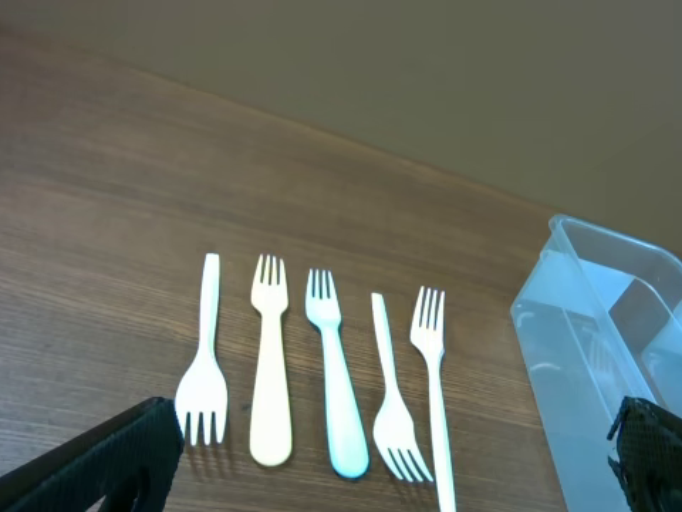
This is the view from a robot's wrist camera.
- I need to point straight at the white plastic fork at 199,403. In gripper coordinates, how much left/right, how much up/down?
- left 11.0 centimeters, down 10.9 centimeters
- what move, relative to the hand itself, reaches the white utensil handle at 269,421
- left 7.3 centimeters, down 12.3 centimeters, forward 11.9 centimeters
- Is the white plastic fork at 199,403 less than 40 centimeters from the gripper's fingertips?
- yes
